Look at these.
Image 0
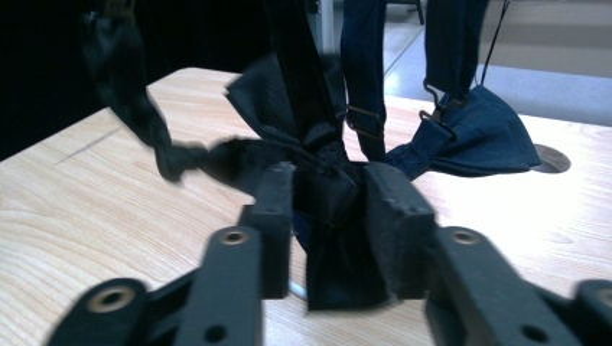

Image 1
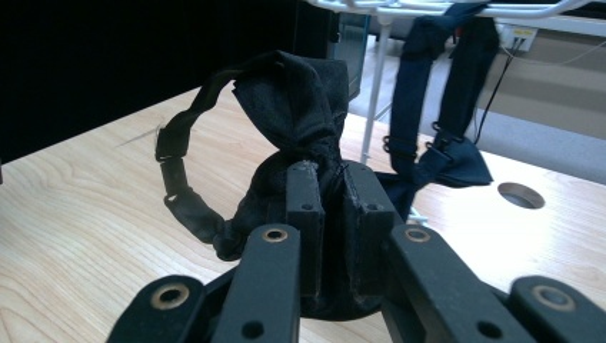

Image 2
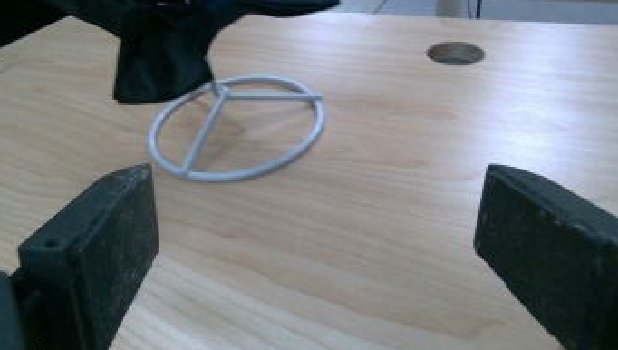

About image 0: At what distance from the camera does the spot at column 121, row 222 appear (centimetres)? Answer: Estimated at 27.5 cm.
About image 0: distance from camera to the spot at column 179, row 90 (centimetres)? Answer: I'd estimate 48.9 cm.
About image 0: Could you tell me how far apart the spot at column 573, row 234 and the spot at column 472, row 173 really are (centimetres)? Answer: Close to 16.2 cm.
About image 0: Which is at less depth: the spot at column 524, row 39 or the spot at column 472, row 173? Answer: Looks like the spot at column 472, row 173.
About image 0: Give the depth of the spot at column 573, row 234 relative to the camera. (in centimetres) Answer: 23.2 cm from the camera.
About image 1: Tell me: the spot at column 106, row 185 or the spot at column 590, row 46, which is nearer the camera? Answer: It looks like the spot at column 106, row 185 is nearer.
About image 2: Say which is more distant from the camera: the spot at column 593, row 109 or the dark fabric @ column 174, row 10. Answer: The spot at column 593, row 109, I'd say.
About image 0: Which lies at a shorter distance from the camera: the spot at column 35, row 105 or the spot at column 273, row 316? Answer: Looks like the spot at column 273, row 316.
